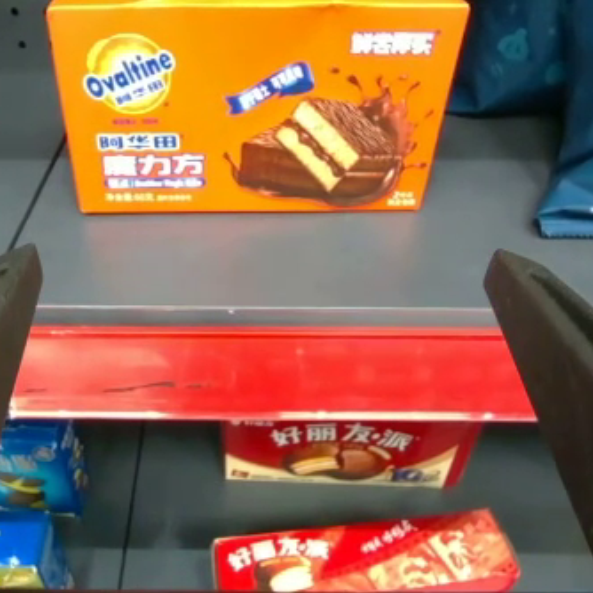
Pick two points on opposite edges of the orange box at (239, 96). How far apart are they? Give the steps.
Physical size ≈ 18.1 cm
Edges: (62, 98), (449, 94)
Size in pixels = √((449 - 62)² + (98 - 94)²) = 387 px
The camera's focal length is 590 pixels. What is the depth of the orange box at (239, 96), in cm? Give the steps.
Depth = focal length · physical size / size in pixels = 590 · 18.1 / 387 = 27.6 cm
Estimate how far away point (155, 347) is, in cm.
24.3
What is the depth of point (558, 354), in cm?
9.7
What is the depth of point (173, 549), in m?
0.56
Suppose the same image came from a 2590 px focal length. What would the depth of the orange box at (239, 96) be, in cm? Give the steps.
Depth = focal length · physical size / size in pixels = 2590 · 18.1 / 387 = 121.1 cm
